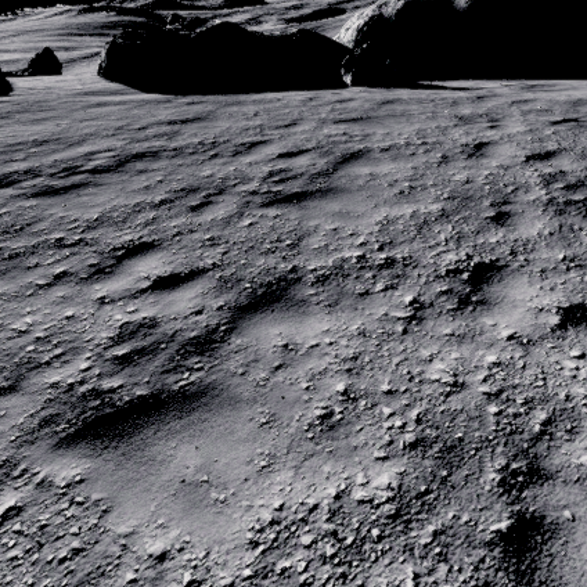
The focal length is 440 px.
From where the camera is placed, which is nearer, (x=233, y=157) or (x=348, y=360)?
(x=348, y=360)

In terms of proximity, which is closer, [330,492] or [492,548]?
[492,548]

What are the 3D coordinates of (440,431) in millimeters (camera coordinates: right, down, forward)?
(1013, 950, 2886)

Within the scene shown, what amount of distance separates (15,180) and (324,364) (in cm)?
767

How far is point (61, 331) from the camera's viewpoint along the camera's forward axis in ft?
14.8

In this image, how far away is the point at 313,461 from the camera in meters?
2.84

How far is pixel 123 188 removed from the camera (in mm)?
7677

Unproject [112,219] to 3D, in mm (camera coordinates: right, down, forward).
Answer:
(-2548, -1012, 6692)

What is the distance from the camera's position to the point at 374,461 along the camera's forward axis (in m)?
2.77

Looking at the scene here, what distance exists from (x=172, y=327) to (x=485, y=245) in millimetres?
3450

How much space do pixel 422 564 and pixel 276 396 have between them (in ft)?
5.19

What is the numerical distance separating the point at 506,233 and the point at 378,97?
757 cm

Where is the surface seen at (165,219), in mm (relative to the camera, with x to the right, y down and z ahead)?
(-1758, -992, 6476)

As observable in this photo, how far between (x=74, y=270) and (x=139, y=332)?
5.81 ft

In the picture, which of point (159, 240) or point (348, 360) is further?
point (159, 240)

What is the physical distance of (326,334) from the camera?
155 inches

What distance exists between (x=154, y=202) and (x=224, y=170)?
1.44 meters

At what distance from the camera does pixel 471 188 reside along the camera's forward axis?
20.2 ft

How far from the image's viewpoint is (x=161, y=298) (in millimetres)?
4785

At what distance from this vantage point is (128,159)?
8964mm

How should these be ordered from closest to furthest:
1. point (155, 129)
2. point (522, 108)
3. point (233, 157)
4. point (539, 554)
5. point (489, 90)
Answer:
1. point (539, 554)
2. point (233, 157)
3. point (522, 108)
4. point (155, 129)
5. point (489, 90)

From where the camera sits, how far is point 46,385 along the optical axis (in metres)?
3.87

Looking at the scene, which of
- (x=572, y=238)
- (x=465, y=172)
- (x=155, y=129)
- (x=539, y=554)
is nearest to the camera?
(x=539, y=554)
